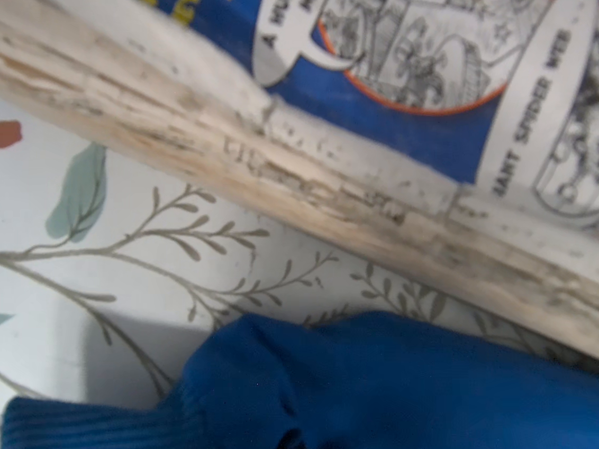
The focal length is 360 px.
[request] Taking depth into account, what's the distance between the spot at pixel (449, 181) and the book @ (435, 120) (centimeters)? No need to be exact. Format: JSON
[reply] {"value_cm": 1}
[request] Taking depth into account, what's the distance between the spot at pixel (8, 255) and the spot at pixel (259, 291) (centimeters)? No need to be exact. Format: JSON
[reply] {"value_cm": 7}
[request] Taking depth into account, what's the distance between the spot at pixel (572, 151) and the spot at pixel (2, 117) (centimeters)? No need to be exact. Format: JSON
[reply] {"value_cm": 13}
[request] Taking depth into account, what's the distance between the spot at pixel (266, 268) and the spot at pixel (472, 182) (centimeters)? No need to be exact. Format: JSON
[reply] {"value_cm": 5}
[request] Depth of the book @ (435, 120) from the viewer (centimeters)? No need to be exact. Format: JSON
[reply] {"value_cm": 7}
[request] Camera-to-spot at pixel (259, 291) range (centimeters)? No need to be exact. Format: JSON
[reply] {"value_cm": 9}
